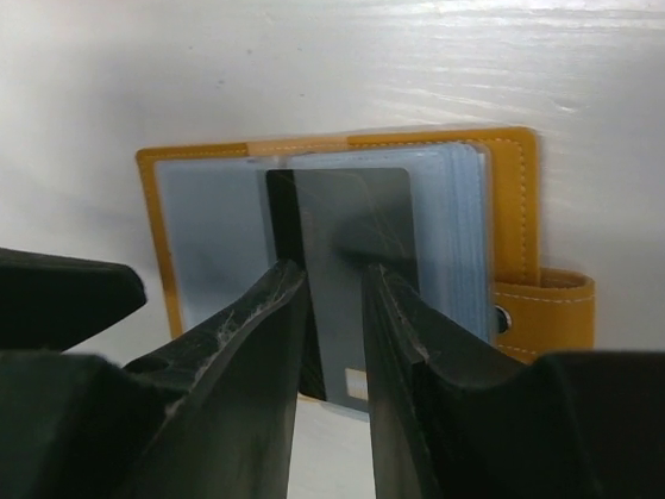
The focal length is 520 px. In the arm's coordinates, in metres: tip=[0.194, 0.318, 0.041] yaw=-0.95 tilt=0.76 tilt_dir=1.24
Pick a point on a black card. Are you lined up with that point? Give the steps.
Black card: at (343, 225)
Going straight down, the gripper lands at: (368, 249)
Gap right in the picture ~ -0.009 m
Gap up in the picture ~ 0.006 m
Picture right, in the arm's axes = (cos(yaw), sin(yaw)) = (cos(-0.95), sin(-0.95)) = (0.582, -0.813)
Picture up, in the arm's axes = (-sin(yaw), cos(yaw)) = (0.813, 0.582)
Move = gap right * picture right + gap up * picture up = -0.009 * (0.582, -0.813) + 0.006 * (0.813, 0.582) = (0.000, 0.011) m
Goal = tip + move = (0.194, 0.318) + (0.000, 0.011) = (0.194, 0.329) m
Length of the move = sqrt(0.000**2 + 0.011**2) = 0.011 m
Lined up (within 0.02 m)? 0.011 < 0.02, so yes
